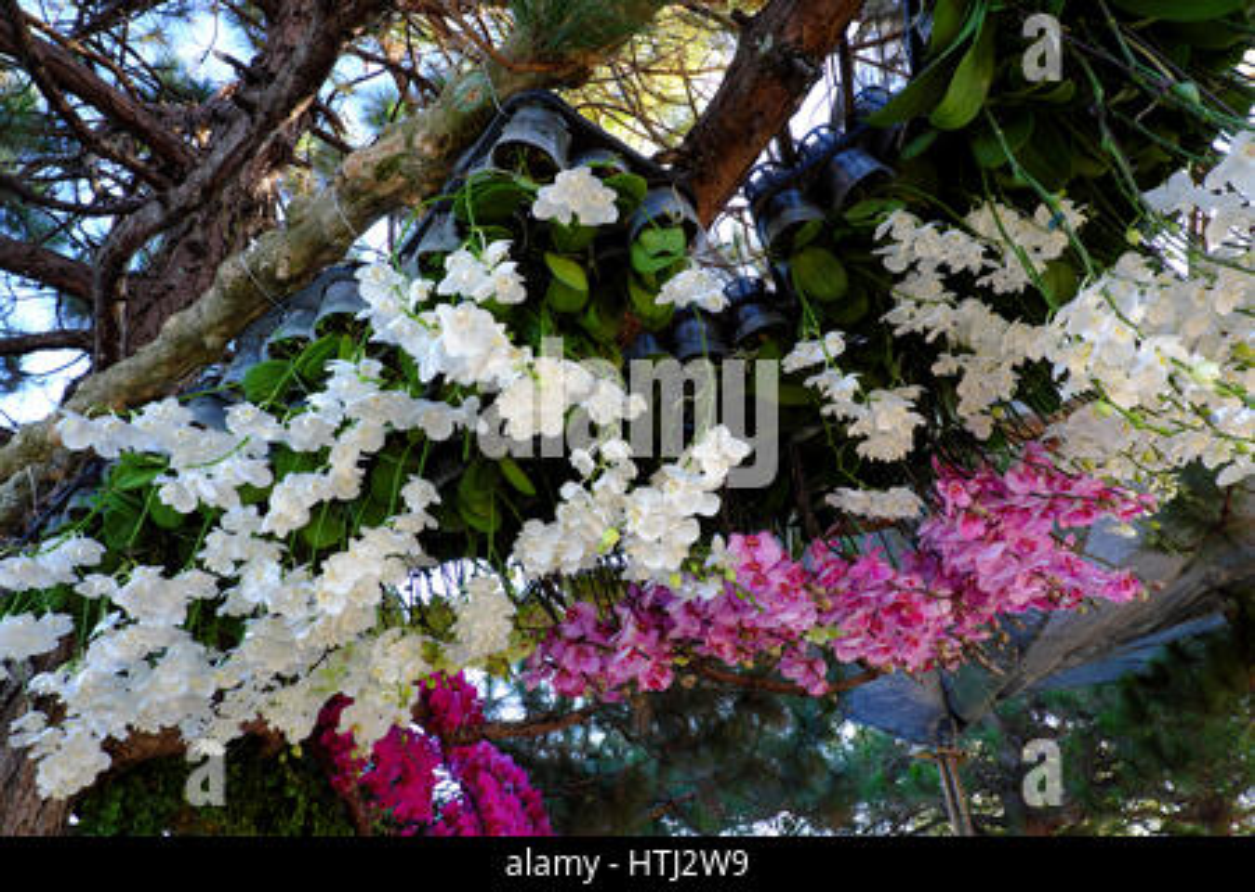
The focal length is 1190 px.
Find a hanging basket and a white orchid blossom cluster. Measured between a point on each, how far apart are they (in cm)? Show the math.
Hanging basket: at (534, 143), depth ≈ 133.1 cm
White orchid blossom cluster: at (631, 511), depth ≈ 123.5 cm
Offset in the image plane ≈ 42.2 cm
Depth offset = 133.1 - 123.5 = 9.6 cm
Straight-line distance = √(offset in the image plane² + depth offset²) = √(42.2² + 9.6²) = 43.3 cm
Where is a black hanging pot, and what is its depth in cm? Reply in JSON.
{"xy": [779, 207], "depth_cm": 150.5}
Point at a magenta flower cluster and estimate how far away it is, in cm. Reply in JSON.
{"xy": [857, 595], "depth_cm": 170.3}
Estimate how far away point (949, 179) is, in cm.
145.2
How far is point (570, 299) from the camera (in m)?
1.345
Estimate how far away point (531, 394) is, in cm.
115.3
